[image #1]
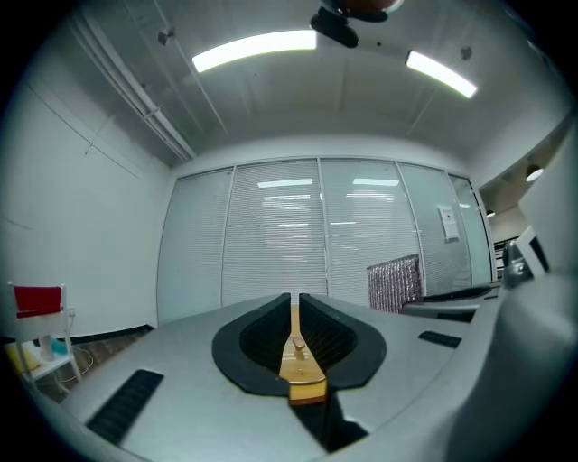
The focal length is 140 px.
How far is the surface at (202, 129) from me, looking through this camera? about 1.76 m
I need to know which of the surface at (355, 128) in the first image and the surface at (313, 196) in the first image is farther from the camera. the surface at (355, 128) in the first image
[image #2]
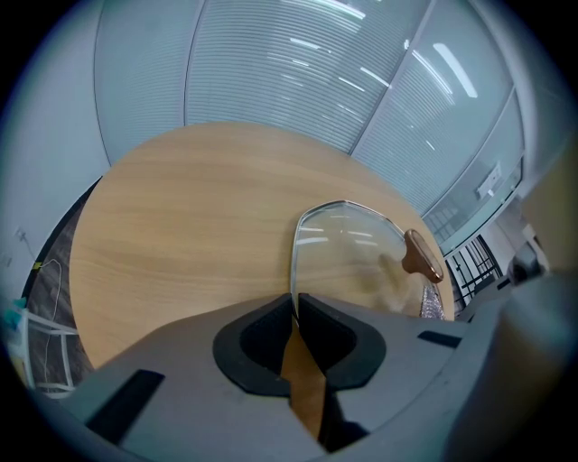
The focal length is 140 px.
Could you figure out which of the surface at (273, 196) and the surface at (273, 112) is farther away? the surface at (273, 112)
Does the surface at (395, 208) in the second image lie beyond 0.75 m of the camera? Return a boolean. false
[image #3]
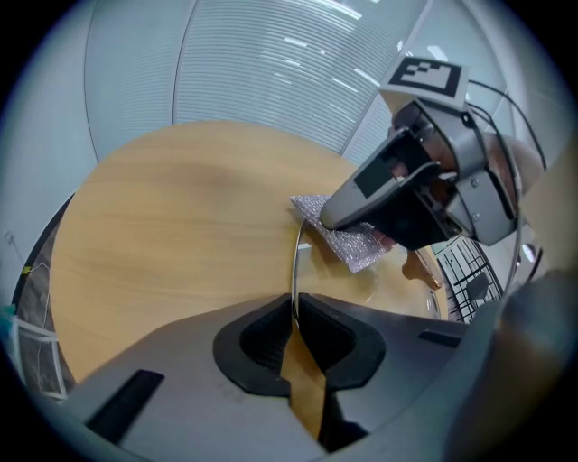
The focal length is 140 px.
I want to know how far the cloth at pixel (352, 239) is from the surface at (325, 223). about 0.03 m
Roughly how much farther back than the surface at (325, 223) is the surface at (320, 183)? about 0.17 m
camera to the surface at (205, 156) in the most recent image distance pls about 0.22 m
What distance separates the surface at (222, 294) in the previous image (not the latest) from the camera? about 0.10 m
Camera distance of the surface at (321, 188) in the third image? about 0.28 m
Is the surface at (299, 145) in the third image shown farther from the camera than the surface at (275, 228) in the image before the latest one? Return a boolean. true
